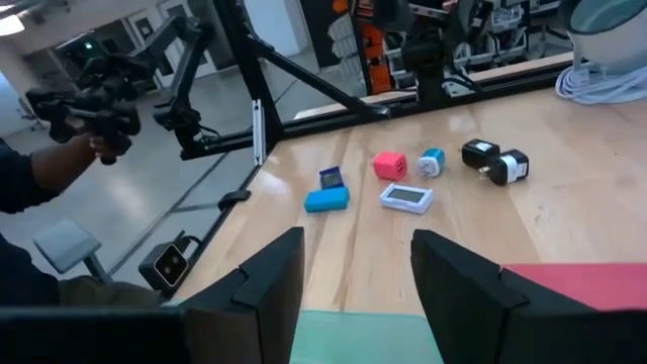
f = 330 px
### Ignore everything else; how wide is the black charger at (506, 170), in metres? Tell me briefly.
0.036 metres or so.

